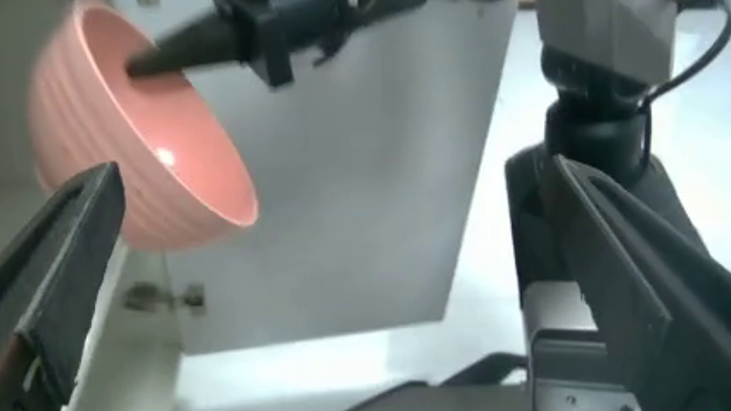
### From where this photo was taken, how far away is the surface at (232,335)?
I'd estimate 0.743 m.

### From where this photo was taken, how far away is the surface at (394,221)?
I'd estimate 0.686 m.

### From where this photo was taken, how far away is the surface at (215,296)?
I'd estimate 0.690 m.

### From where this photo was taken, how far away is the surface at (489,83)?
I'd estimate 0.601 m.

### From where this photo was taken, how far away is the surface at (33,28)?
I'd estimate 0.451 m.

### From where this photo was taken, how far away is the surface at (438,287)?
I'd estimate 0.787 m.

